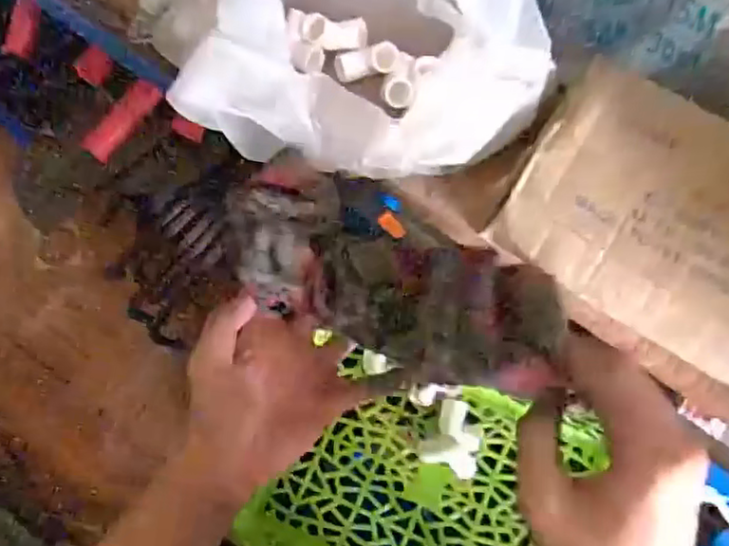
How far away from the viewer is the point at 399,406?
1.814ft

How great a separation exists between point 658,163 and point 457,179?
12.5cm

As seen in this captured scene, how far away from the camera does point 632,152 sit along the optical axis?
0.419 metres

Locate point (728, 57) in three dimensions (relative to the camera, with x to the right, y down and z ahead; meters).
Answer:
(0.213, -0.125, 0.424)

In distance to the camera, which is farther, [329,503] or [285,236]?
[329,503]

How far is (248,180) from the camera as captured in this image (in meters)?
0.395

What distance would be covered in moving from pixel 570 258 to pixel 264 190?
189 mm

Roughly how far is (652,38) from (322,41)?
21.2 cm

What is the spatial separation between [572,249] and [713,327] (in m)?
0.088

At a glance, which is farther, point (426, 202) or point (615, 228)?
point (426, 202)

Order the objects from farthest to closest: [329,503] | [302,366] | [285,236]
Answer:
[329,503], [302,366], [285,236]

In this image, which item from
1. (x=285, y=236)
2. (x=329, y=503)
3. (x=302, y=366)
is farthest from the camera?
(x=329, y=503)

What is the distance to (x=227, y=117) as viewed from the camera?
37.6 centimetres

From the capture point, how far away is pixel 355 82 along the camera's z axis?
48.4 cm

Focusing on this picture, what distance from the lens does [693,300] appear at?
394 millimetres

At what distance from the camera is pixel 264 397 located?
1.360 ft

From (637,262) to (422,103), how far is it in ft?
0.520

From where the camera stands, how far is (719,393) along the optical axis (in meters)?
0.440

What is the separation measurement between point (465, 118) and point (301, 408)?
209mm

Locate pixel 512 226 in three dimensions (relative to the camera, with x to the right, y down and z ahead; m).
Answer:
(0.086, -0.026, 0.400)

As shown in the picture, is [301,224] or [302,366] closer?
[301,224]

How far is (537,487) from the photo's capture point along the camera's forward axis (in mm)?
316

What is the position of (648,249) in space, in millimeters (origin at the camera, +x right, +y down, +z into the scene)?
(165, -11, 402)
